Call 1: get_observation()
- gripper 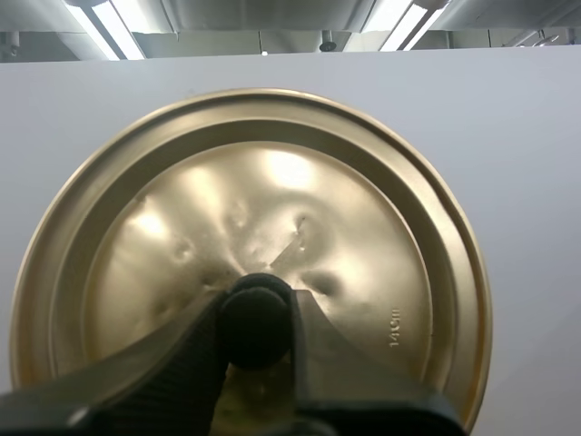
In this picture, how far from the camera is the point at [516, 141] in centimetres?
About 44.7 centimetres.
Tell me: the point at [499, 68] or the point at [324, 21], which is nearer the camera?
The point at [499, 68].
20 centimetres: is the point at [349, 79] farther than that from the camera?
Yes.
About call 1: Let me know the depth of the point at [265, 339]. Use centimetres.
About 11.3 centimetres.
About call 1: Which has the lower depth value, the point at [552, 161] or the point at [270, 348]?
The point at [270, 348].
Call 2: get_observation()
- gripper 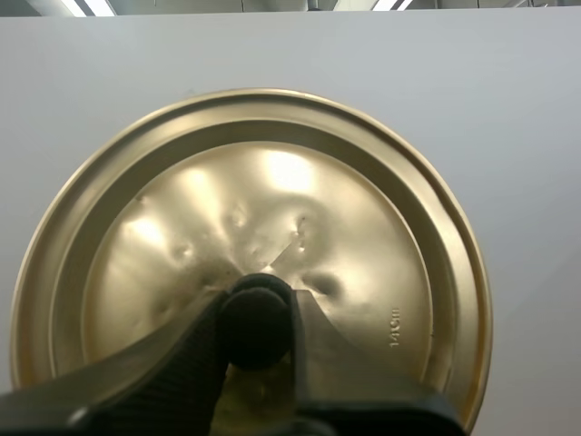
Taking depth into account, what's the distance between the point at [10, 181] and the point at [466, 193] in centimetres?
About 53.0 centimetres.
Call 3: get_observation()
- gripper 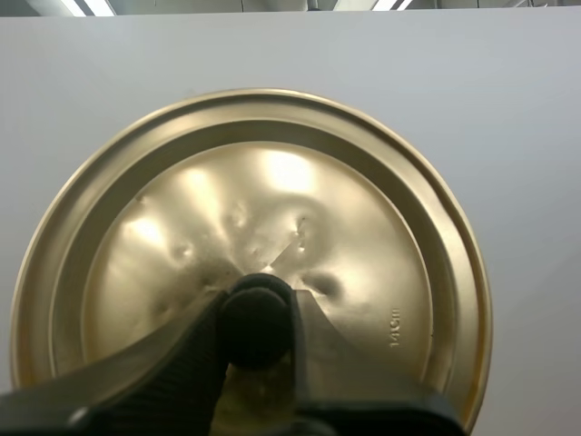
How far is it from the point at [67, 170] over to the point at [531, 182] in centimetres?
About 56.6 centimetres.
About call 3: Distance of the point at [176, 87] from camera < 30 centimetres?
No.
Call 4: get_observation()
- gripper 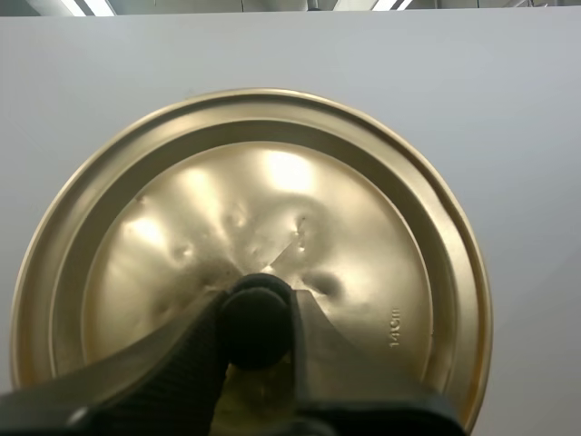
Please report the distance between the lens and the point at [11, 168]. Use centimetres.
About 37.1 centimetres.
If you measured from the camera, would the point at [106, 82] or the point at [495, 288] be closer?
The point at [106, 82].
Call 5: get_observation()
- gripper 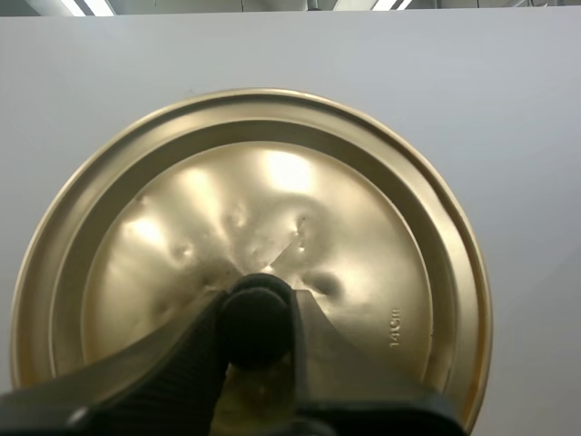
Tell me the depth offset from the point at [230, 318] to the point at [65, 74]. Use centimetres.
About 26.1 centimetres.
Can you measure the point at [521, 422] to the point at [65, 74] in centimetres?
About 73.9 centimetres.
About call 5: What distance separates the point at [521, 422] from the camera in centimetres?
About 50.6 centimetres.
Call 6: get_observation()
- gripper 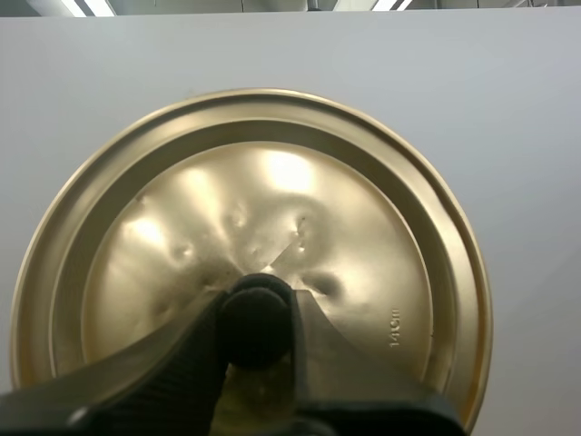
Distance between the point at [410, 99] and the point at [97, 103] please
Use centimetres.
About 35.5 centimetres.
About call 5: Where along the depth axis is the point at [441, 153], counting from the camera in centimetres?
About 43.9 centimetres.
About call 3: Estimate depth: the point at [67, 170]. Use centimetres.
About 37.6 centimetres.
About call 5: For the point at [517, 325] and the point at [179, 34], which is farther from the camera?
The point at [517, 325].
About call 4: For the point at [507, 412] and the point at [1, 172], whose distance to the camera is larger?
The point at [507, 412].
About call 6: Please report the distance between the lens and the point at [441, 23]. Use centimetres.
About 42.0 centimetres.
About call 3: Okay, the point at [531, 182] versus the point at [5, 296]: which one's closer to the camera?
The point at [5, 296].
